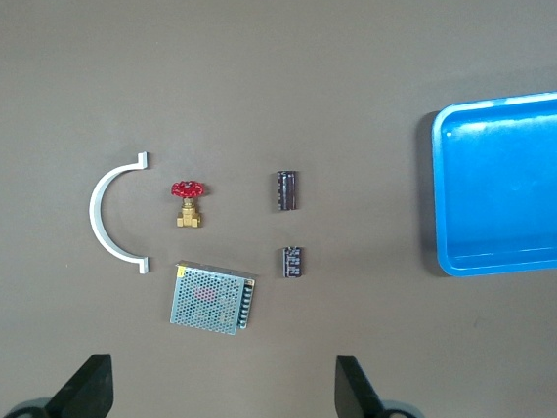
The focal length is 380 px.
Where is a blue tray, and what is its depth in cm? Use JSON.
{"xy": [494, 146], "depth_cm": 58.8}
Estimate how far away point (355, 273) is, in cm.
63.2
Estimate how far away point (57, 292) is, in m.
0.67
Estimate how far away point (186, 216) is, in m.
0.61
